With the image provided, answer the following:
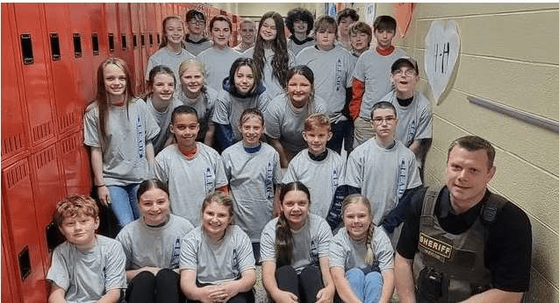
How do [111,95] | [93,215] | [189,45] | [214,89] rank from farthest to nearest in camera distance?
[189,45] → [214,89] → [111,95] → [93,215]

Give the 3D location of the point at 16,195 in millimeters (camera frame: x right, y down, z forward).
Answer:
(-1051, 177, 1923)

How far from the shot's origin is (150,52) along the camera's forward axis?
16.1 feet

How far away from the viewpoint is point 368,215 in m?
2.33

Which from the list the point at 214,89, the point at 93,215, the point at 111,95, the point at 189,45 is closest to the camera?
the point at 93,215

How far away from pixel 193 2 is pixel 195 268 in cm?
611

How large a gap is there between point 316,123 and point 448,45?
2.88 feet

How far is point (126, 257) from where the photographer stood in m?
2.39

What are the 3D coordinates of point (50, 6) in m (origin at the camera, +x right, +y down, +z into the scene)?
(-1.10, -0.70, 2.32)

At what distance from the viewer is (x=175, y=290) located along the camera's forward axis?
2197mm

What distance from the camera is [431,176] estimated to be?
3016mm

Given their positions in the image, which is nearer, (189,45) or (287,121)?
(287,121)

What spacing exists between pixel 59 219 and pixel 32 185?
20 cm

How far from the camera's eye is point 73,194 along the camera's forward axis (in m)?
2.47

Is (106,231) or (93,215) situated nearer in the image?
(93,215)

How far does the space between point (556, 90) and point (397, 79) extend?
4.49 ft

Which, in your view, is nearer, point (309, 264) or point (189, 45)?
point (309, 264)

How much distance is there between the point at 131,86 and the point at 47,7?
652 millimetres

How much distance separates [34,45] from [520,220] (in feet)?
6.81

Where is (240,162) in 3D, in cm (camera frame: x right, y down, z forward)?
(-23, 7, 286)

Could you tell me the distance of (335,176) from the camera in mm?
2732

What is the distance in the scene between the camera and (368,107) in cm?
338

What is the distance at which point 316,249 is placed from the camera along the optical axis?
248cm
